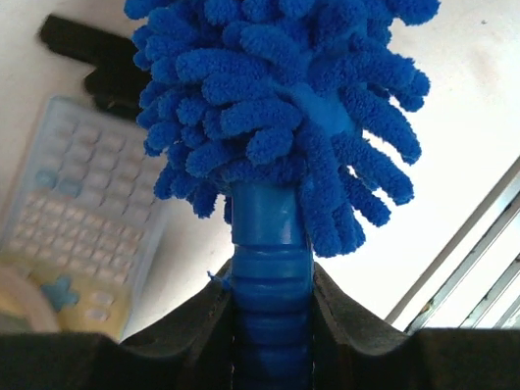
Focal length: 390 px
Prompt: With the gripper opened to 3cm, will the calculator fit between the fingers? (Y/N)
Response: N.

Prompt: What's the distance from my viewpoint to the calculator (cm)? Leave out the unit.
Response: 21.0

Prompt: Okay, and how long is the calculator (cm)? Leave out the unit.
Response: 11.1

